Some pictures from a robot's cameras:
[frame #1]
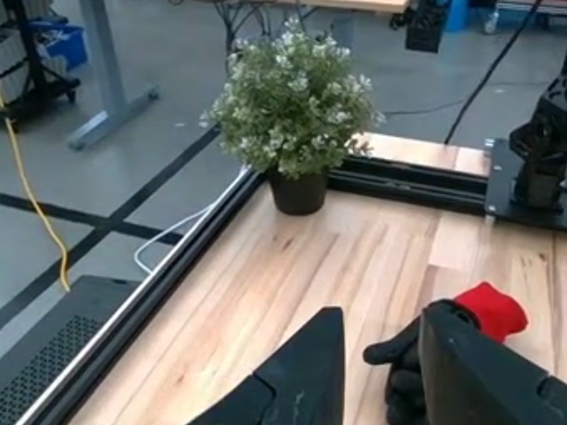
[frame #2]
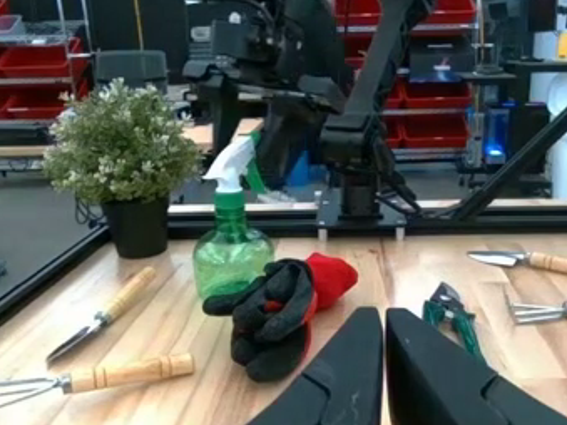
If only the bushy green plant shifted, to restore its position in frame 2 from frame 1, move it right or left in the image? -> left
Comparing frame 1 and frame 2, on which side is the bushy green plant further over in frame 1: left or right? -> right
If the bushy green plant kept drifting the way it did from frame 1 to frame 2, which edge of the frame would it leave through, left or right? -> left
